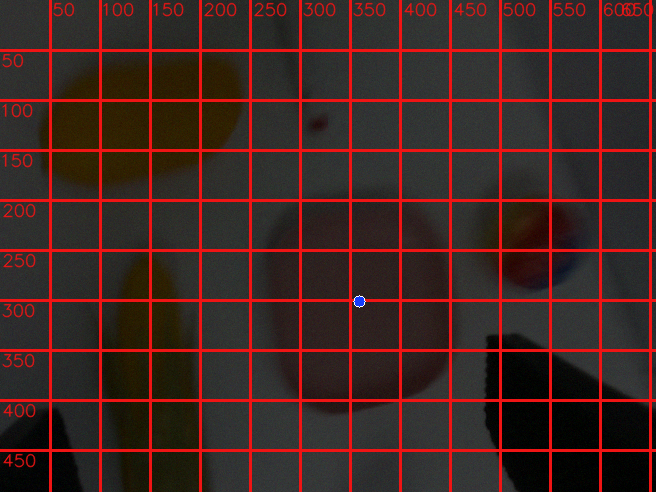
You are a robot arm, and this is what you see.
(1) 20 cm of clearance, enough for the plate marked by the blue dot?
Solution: Yes.
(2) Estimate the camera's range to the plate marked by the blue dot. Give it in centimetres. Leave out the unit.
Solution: 43.9
